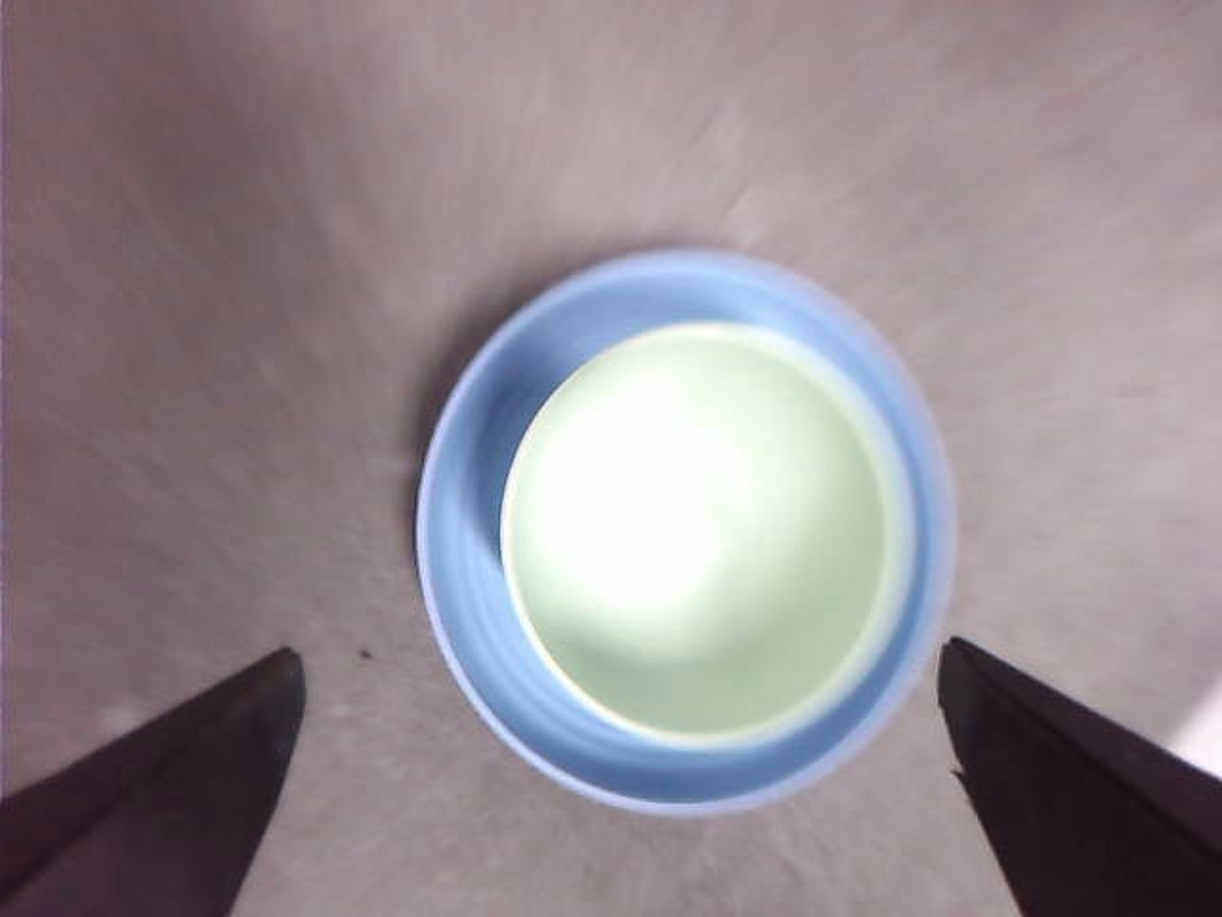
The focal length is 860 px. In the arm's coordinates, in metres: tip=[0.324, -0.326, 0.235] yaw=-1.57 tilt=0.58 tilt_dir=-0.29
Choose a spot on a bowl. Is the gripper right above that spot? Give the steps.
Bowl: at (705, 533)
Where the gripper would land: (540, 647)
Error right in the picture ≈ 0.068 m
Error up in the picture ≈ 0.042 m
Picture right, in the arm's axes = (cos(yaw), sin(yaw)) = (cos(-1.57), sin(-1.57)) = (0.001, -1.000)
Picture up, in the arm's axes = (-sin(yaw), cos(yaw)) = (1.000, 0.001)
Move = error right × picture right + error up × picture up = 0.068 × (0.001, -1.000) + 0.042 × (1.000, 0.001) = (0.042, -0.068) m
Target = tip + move = (0.324, -0.326) + (0.042, -0.068) = (0.366, -0.394) m
Distance to move = √(0.042² + (-0.068)²) = 0.080 m
Lined up (within 0.02 m)? 0.080 ≥ 0.02, so no
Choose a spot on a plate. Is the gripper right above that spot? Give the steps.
Plate: at (480, 575)
Where the gripper would land: (540, 647)
Error right in the picture ≈ -0.019 m
Error up in the picture ≈ 0.025 m
Picture right, in the arm's axes = (cos(yaw), sin(yaw)) = (cos(-1.57), sin(-1.57)) = (0.001, -1.000)
Picture up, in the arm's axes = (-sin(yaw), cos(yaw)) = (1.000, 0.001)
Move = error right × picture right + error up × picture up = -0.019 × (0.001, -1.000) + 0.025 × (1.000, 0.001) = (0.025, 0.019) m
Target = tip + move = (0.324, -0.326) + (0.025, 0.019) = (0.349, -0.307) m
Distance to move = √(0.025² + 0.019²) = 0.031 m
Lined up (within 0.02 m)? 0.031 ≥ 0.02, so no
